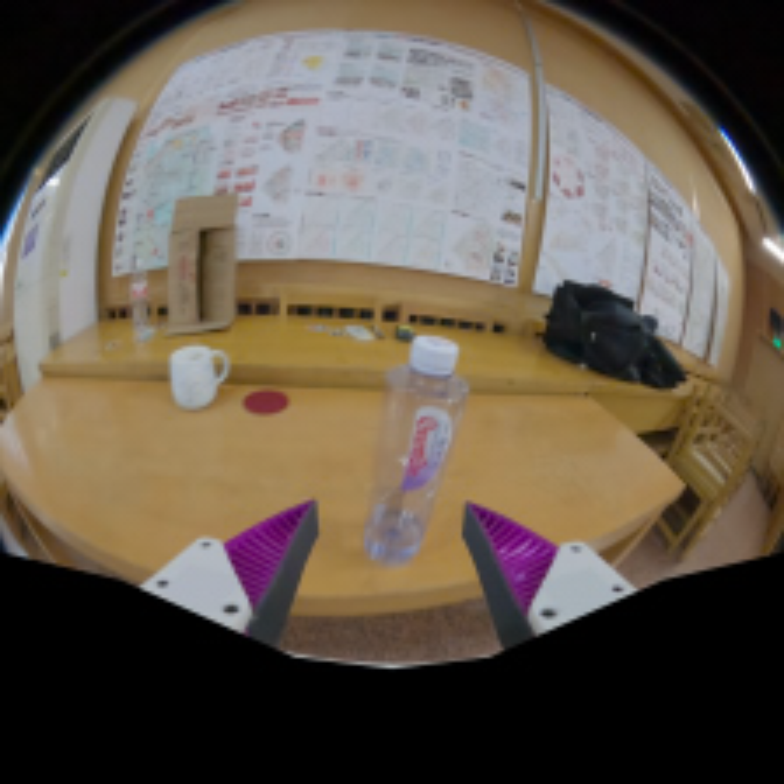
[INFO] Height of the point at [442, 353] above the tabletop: 9 inches.
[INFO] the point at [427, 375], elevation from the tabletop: 8 inches.
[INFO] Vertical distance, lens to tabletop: 11 inches.
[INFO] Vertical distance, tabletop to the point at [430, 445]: 7 inches.
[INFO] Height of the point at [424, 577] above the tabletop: 0 inches.
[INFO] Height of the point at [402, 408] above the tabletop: 7 inches.
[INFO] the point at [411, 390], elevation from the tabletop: 8 inches.
